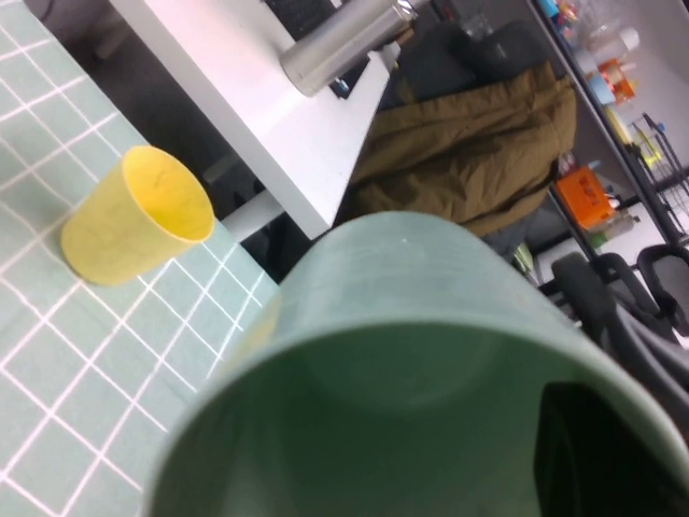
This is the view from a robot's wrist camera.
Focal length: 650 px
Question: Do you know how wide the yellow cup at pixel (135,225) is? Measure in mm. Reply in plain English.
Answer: The breadth of the yellow cup at pixel (135,225) is about 64 mm.

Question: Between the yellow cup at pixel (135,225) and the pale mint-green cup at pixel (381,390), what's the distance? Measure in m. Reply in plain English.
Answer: Straight-line distance, the yellow cup at pixel (135,225) to the pale mint-green cup at pixel (381,390): 0.269 m.

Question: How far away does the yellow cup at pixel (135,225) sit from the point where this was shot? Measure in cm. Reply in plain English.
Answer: Measured from the camera, the yellow cup at pixel (135,225) is 41.0 cm away.

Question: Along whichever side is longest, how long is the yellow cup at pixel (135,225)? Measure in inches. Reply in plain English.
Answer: A ruler laid along the yellow cup at pixel (135,225) would read about 4.0 in.

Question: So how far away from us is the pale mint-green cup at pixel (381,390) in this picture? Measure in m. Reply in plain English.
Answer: The estimated depth of the pale mint-green cup at pixel (381,390) from the camera is 0.190 m.

